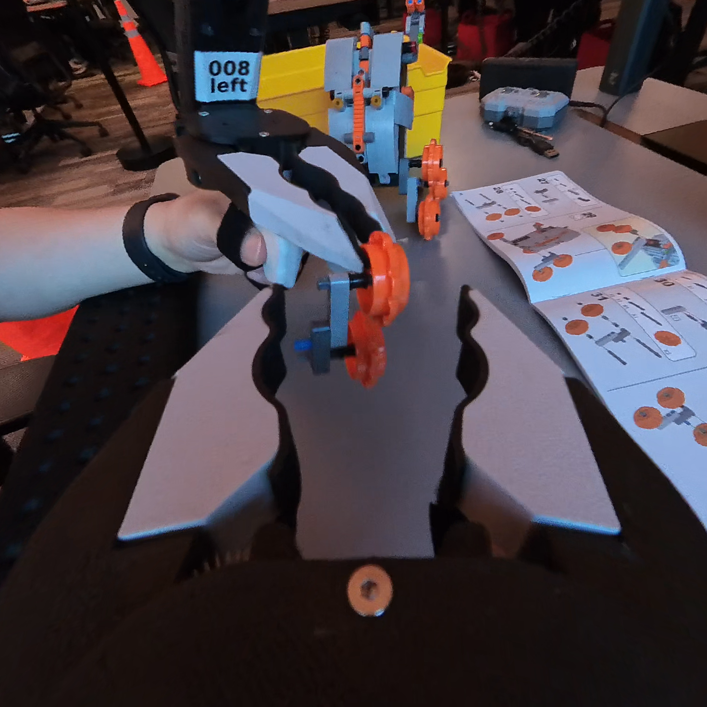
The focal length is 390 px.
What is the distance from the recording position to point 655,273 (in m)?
0.274

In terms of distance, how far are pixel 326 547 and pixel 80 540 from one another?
0.500 feet

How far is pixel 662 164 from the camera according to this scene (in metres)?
0.372

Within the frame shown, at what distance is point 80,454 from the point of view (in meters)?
0.234

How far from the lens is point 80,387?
0.270 metres

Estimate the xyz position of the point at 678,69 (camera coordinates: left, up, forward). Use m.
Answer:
(-1.616, 1.404, 1.690)

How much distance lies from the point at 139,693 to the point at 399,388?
21.1 cm

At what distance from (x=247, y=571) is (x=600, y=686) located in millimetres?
43

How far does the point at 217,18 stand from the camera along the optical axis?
0.188 meters

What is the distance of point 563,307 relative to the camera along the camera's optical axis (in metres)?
0.263

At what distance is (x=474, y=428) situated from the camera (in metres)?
0.078

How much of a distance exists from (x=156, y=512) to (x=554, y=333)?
0.259m

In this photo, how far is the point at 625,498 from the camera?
6.4 centimetres

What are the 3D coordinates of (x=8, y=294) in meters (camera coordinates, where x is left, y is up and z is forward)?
(0.269, 0.049, 0.320)

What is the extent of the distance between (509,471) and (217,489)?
0.169 ft

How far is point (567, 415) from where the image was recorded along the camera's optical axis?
0.260 feet

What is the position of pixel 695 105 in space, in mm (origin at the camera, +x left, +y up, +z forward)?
(-451, 326, 451)
